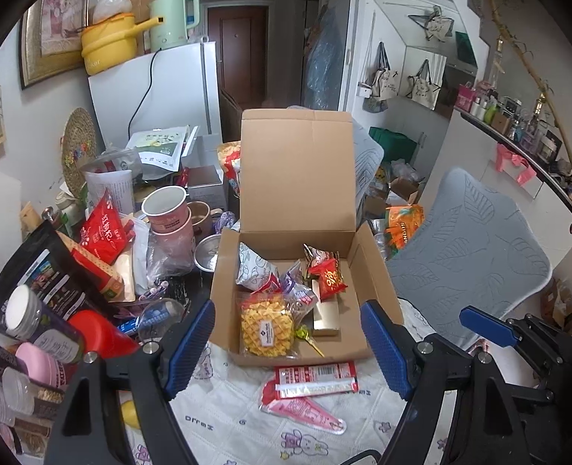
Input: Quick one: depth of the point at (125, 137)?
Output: Approximately 68.6 centimeters.
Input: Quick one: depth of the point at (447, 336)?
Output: Approximately 50.6 centimeters.
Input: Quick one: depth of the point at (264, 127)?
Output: Approximately 41.9 centimeters.
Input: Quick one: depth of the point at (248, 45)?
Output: Approximately 256.9 centimeters.
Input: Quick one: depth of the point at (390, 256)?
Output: Approximately 131.6 centimeters.
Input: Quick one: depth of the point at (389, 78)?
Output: Approximately 149.4 centimeters.
